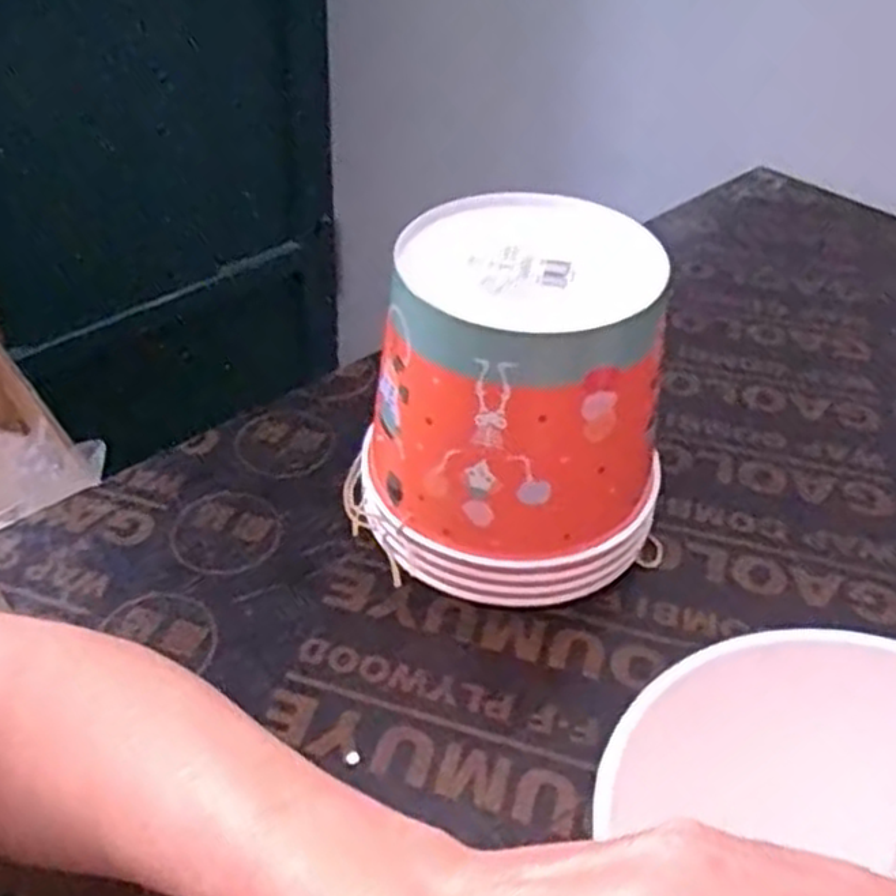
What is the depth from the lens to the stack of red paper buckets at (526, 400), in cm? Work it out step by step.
Edges: (510, 191), (510, 608)
Actual span across the view ~ 22.0 cm
Span in pixels = 608 - 191 = 417 px
Focal length ~ 920 px
Distance = focal length * actual span / span in pixels = 920 * 22.0 / 417 = 48.5 cm
